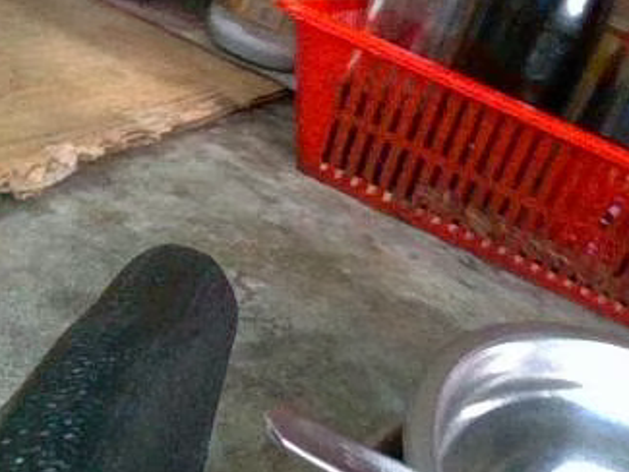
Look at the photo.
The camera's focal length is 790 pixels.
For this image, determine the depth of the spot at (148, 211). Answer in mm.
327 mm

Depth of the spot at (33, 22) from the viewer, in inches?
18.5 in

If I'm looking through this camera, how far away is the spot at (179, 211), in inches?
13.2 in

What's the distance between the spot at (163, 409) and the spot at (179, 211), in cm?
26.4 cm

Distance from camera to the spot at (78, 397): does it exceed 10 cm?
no

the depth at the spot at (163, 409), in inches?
3.0 in

